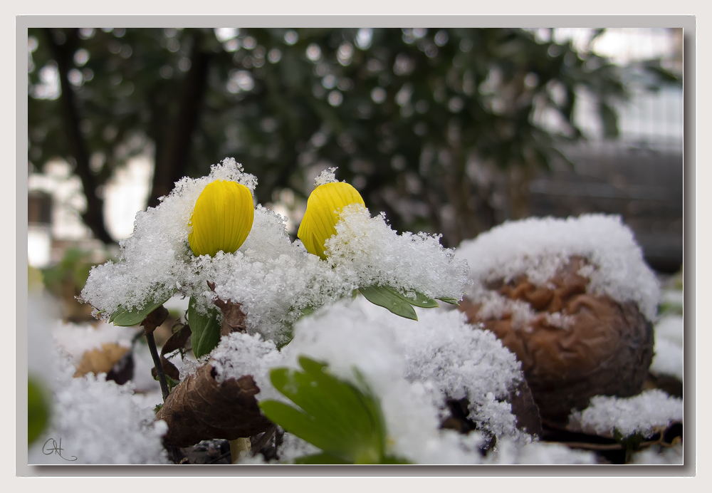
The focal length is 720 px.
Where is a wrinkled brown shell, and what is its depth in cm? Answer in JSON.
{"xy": [575, 347], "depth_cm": 16.5}
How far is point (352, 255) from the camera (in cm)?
12.6
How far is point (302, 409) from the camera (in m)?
0.114
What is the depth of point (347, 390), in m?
0.110
